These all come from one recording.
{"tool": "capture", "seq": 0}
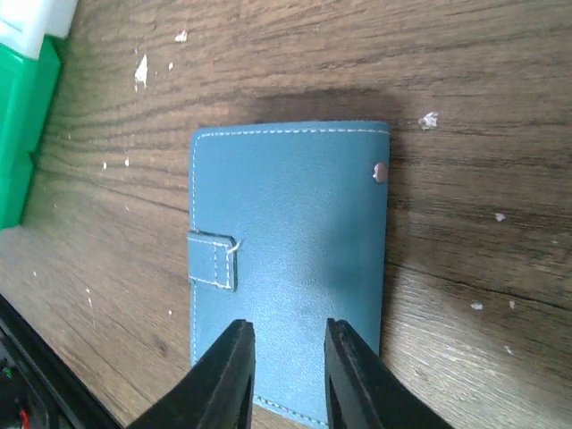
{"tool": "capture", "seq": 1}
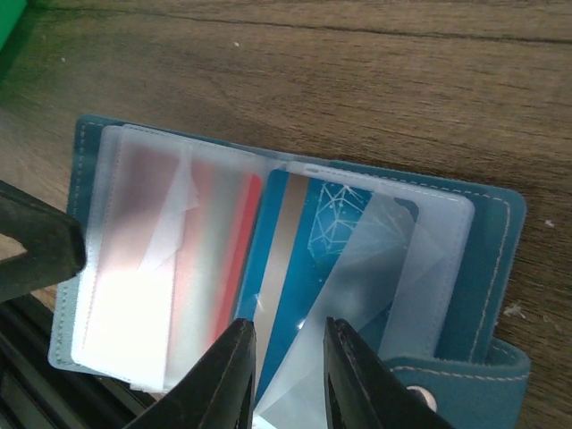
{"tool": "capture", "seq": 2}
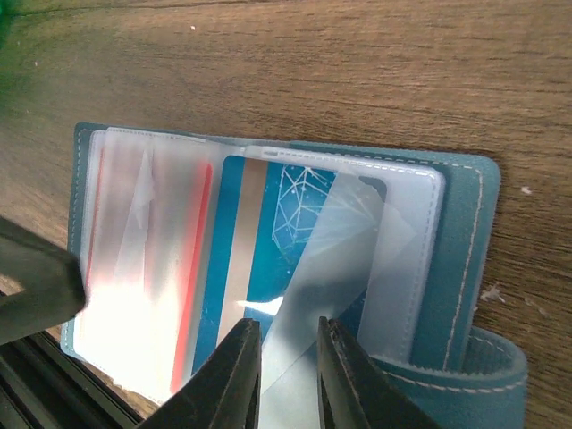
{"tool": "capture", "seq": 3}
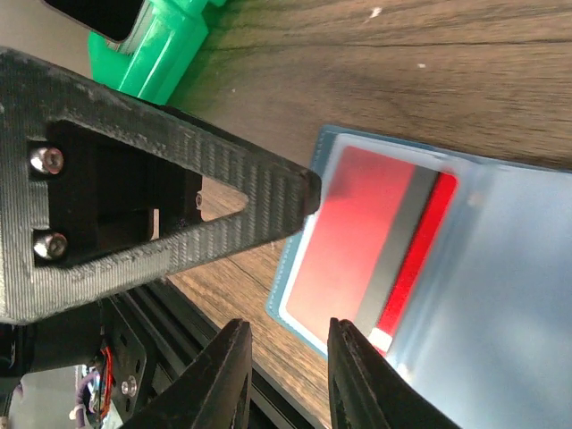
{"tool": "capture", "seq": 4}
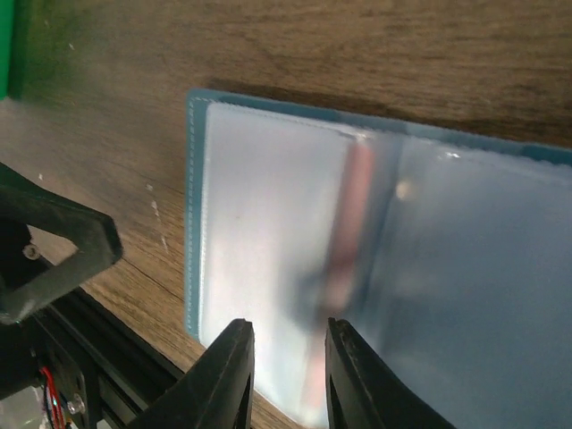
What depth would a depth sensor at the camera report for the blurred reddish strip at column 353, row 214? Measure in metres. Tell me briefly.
Close to 0.089 m.

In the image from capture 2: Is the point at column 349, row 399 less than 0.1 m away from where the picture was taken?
yes

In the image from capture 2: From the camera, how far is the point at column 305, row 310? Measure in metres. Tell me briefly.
Around 0.099 m.

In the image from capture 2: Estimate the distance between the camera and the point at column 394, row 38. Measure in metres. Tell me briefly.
Looks like 0.097 m.

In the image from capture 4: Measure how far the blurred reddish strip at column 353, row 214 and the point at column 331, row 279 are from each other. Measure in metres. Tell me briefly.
Straight line: 0.020 m.

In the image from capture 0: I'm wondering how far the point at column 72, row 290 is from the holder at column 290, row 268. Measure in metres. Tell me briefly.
0.275 m

